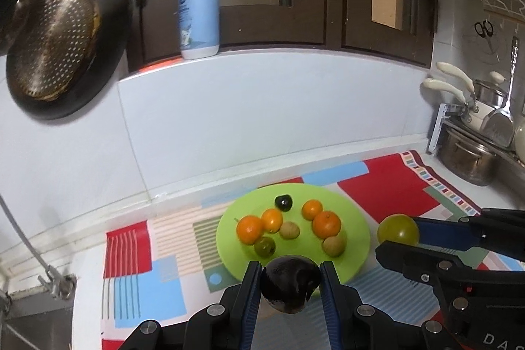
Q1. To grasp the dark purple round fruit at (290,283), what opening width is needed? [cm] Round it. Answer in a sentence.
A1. A gripper closing on the dark purple round fruit at (290,283) needs an opening of about 3 centimetres.

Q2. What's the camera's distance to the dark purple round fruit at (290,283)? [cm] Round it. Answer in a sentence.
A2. From the lens, the dark purple round fruit at (290,283) is about 10 centimetres away.

